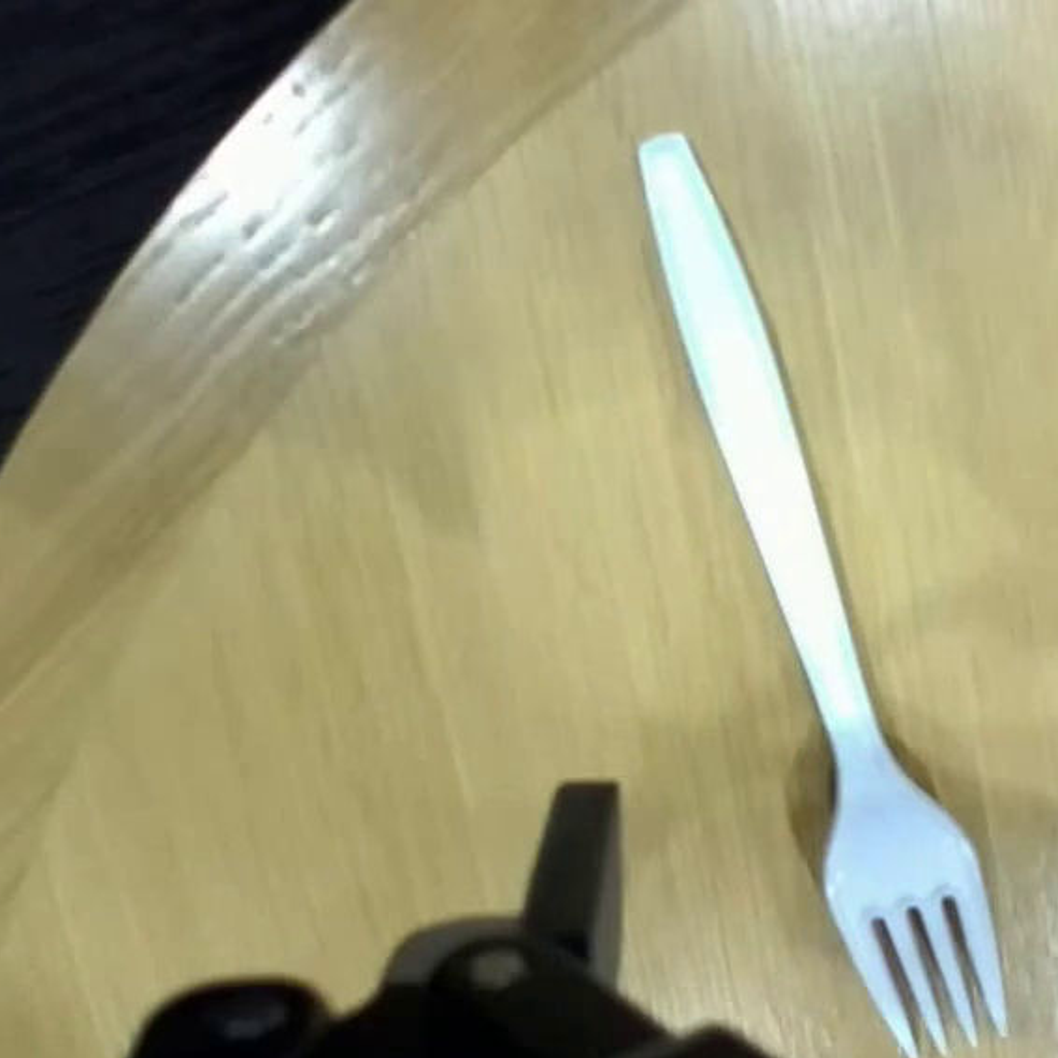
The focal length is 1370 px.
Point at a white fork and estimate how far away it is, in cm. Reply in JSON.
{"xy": [791, 533], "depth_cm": 21.9}
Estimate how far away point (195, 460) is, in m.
0.222
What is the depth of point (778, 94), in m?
0.207
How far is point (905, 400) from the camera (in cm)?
21.7
